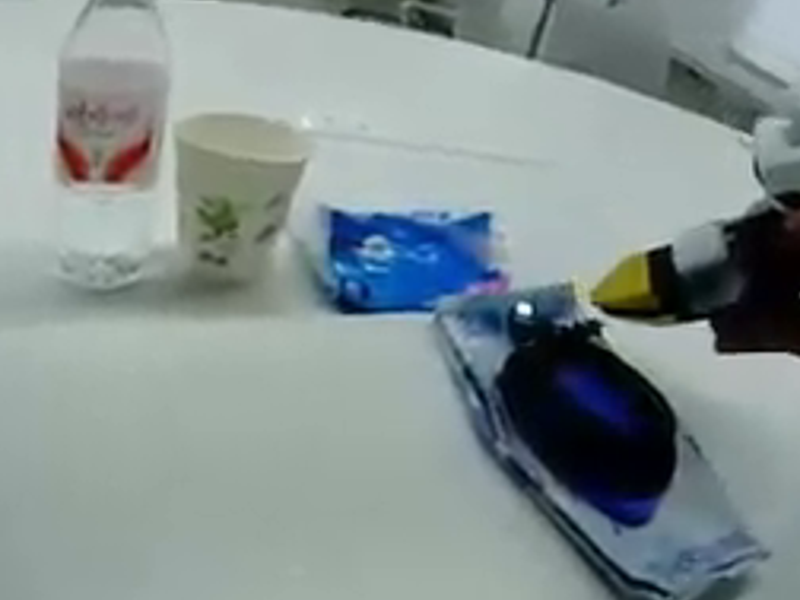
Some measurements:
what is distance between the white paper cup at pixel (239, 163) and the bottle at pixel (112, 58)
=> 82 millimeters
